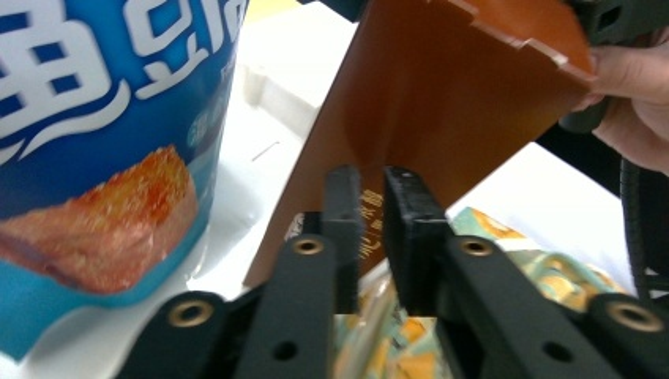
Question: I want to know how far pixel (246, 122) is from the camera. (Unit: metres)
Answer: 0.294 metres

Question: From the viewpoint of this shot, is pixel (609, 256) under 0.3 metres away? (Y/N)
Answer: N

